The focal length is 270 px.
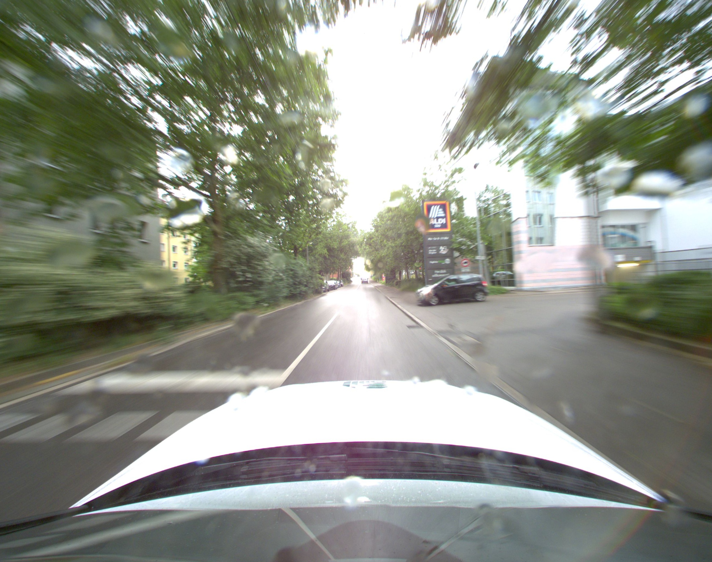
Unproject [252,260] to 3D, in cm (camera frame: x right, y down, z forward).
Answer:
(-503, -87, 1237)

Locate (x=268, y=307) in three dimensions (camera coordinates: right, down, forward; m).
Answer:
(-4.89, 1.45, 14.11)

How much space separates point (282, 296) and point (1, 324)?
1348 centimetres

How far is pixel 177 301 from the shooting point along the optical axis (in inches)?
324

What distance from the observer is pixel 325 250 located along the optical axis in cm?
5701

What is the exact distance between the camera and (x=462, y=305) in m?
12.6

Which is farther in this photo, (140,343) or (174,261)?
(174,261)

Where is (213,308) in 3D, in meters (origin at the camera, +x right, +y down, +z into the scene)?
(-5.17, 1.00, 9.34)

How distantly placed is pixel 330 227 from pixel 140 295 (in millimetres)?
59597

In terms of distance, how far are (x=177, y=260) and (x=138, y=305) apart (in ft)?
160

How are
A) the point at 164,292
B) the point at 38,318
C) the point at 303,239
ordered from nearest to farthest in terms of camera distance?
the point at 38,318, the point at 164,292, the point at 303,239

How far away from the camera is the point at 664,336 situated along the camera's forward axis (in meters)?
4.68

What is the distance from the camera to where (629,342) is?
16.5 feet

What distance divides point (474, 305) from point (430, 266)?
9.00 metres

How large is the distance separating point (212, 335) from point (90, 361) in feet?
9.55

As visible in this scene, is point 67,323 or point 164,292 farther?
point 164,292

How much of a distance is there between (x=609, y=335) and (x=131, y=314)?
1084cm

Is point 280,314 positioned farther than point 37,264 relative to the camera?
Yes

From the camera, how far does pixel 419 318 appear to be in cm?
1017

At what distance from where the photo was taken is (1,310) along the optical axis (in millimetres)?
4141

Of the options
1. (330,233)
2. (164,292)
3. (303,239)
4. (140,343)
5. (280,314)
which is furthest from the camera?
(330,233)

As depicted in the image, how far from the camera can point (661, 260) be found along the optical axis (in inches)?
396

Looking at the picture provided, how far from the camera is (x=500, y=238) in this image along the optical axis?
23.3 m
